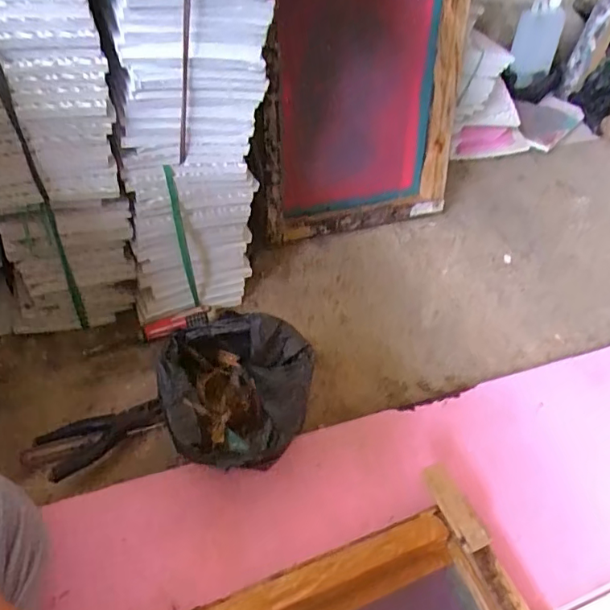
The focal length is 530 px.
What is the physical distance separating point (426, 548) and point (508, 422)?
22.9cm

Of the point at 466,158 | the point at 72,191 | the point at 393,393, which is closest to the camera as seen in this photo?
the point at 72,191

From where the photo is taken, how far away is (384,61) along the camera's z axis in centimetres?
90.7

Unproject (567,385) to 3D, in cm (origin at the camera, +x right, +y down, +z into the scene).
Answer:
(36.4, 11.2, 72.8)

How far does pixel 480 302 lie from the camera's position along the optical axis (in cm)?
85.8

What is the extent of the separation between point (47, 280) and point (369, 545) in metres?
0.493

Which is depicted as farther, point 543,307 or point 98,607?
point 543,307

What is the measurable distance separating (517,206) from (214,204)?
2.045ft

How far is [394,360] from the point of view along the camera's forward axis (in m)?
0.765

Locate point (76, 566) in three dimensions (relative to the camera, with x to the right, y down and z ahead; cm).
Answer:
(-23.0, 26.3, 52.9)

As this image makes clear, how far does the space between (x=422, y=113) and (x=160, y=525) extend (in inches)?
29.38

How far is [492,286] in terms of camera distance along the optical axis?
2.907ft

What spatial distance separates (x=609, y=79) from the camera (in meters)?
1.131

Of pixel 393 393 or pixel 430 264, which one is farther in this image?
pixel 430 264

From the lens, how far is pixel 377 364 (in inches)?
29.93

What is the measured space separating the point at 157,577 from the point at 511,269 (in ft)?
2.356

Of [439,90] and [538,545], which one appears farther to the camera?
[439,90]

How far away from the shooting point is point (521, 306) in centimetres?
85.9

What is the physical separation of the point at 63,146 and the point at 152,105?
100 mm

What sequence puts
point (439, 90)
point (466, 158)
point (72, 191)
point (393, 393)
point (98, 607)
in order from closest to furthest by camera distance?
point (98, 607), point (72, 191), point (393, 393), point (439, 90), point (466, 158)

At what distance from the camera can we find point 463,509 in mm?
552

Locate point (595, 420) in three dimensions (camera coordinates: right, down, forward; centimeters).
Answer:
(39.3, 15.6, 71.0)

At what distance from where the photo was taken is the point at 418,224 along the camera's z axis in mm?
946
